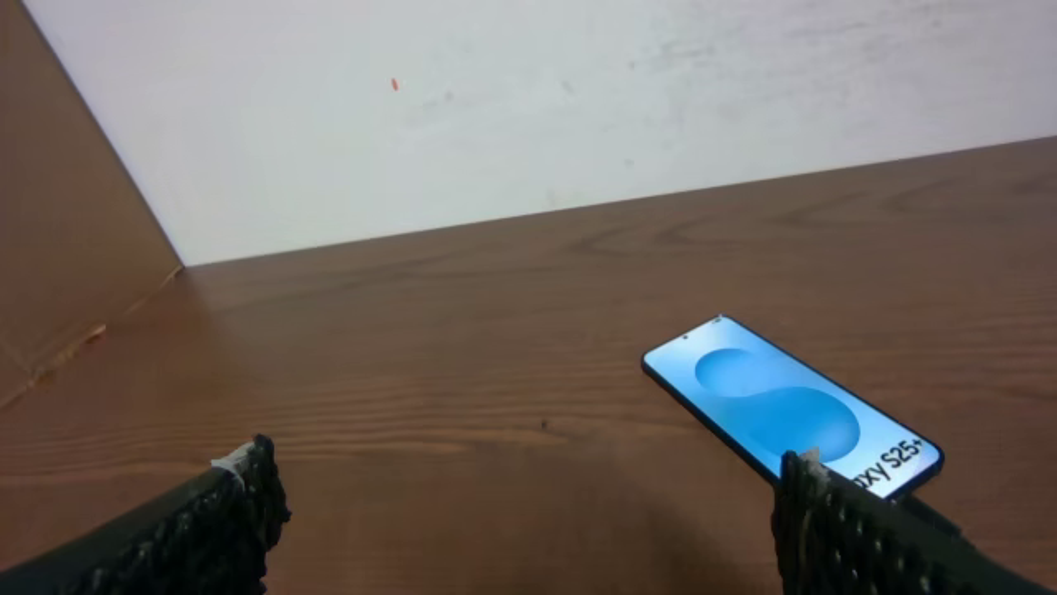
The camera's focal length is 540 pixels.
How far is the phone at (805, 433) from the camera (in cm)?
29.5
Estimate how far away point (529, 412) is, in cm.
34.5
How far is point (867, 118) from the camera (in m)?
0.542
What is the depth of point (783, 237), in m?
0.468
